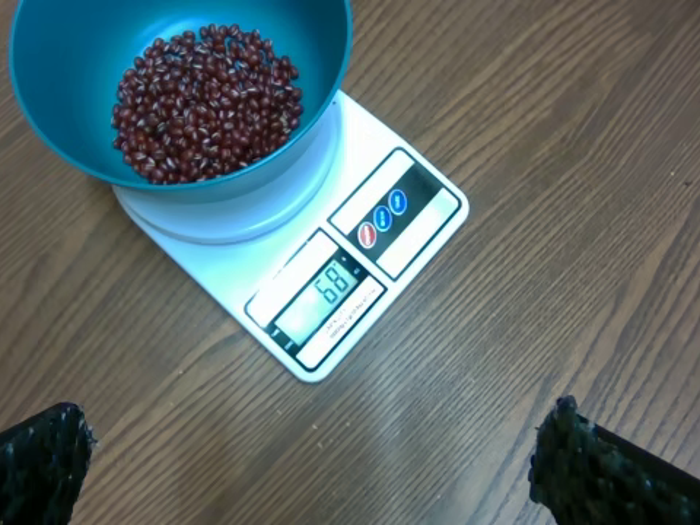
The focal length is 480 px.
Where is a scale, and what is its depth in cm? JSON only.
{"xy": [306, 253], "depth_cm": 28.2}
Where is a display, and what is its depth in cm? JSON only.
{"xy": [323, 293], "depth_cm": 27.9}
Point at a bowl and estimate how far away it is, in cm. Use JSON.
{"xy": [79, 38], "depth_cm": 26.5}
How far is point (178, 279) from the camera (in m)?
0.30
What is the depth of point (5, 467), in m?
0.07
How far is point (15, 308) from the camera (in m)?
0.30
